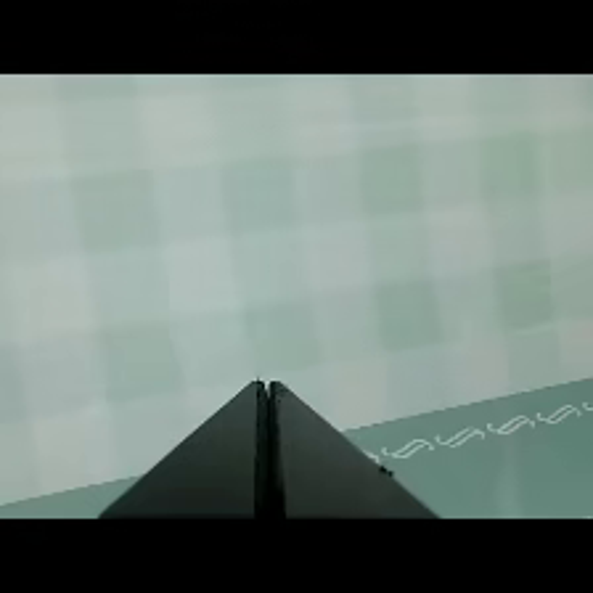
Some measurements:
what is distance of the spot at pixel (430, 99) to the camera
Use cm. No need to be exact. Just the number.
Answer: 37
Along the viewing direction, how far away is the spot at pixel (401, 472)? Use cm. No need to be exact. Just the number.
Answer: 37
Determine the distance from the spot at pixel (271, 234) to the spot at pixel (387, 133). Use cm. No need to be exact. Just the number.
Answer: 9
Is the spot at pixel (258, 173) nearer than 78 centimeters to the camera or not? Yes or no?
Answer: yes
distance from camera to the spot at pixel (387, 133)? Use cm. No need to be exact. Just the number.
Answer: 36
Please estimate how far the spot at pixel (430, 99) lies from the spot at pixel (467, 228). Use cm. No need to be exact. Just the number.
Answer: 8
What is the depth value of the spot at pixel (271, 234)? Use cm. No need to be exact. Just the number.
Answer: 35
